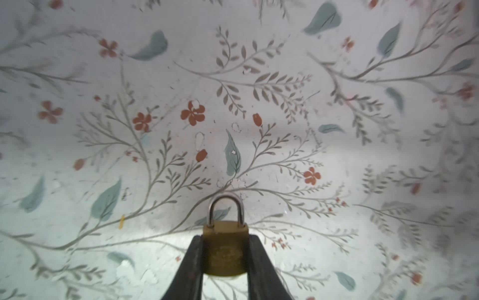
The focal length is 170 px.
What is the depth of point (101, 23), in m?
0.111
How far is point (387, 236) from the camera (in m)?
0.149
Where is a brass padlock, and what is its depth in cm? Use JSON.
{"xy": [225, 234], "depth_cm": 8.7}
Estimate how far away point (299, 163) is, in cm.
13.4
